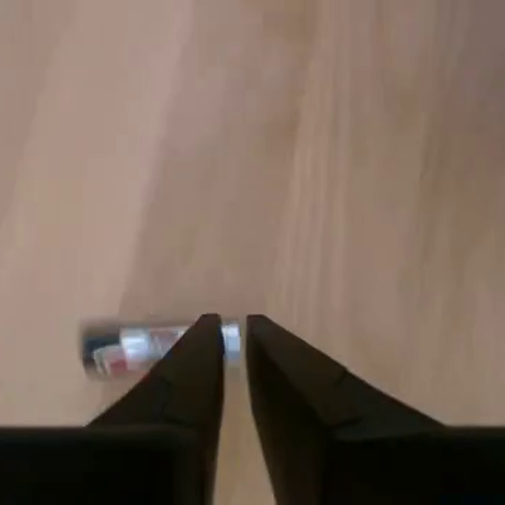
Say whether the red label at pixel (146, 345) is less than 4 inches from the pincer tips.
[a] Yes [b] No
[a]
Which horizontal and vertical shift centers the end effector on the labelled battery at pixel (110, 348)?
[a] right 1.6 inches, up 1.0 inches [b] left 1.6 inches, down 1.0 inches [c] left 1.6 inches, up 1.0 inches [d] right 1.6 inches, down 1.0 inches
[b]
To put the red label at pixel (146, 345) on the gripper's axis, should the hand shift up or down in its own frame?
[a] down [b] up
[a]
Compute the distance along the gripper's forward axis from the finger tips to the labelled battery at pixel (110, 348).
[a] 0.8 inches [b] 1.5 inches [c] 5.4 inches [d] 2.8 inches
[b]
